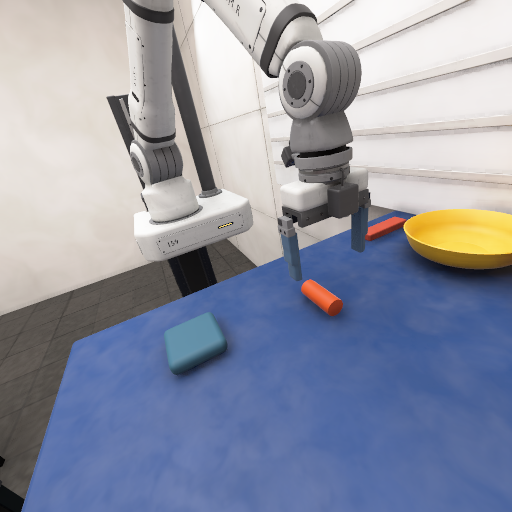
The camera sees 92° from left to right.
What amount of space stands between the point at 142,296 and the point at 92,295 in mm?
598

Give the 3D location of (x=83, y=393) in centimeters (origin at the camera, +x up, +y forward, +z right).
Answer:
(-19.3, 34.4, -24.2)

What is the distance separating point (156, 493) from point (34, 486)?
0.457ft

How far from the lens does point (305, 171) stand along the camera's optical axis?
29.9 cm

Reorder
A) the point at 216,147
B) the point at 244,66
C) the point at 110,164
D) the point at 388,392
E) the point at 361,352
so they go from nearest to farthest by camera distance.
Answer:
the point at 388,392 → the point at 361,352 → the point at 244,66 → the point at 216,147 → the point at 110,164

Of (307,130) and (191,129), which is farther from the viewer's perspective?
(191,129)

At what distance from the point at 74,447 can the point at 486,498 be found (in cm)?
39.8

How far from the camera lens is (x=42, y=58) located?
6.145 feet

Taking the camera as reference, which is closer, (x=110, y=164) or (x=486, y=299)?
(x=486, y=299)

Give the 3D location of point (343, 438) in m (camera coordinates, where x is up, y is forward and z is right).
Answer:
(-0.179, 0.240, 0.086)

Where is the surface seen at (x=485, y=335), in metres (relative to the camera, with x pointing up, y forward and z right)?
(-0.100, 0.308, 0.288)

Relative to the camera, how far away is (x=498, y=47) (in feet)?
1.342

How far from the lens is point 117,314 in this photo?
200.1 cm

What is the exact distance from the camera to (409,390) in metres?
0.268

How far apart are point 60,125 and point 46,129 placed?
0.109m

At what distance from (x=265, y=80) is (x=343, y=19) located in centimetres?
46.0

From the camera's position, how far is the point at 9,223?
7.006 feet

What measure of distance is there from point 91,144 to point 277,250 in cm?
193.6

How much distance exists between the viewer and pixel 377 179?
0.711 m

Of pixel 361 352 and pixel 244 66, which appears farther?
pixel 244 66

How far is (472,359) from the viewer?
28.4cm

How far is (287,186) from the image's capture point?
31.0 cm

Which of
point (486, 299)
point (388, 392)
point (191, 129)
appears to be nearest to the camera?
point (388, 392)
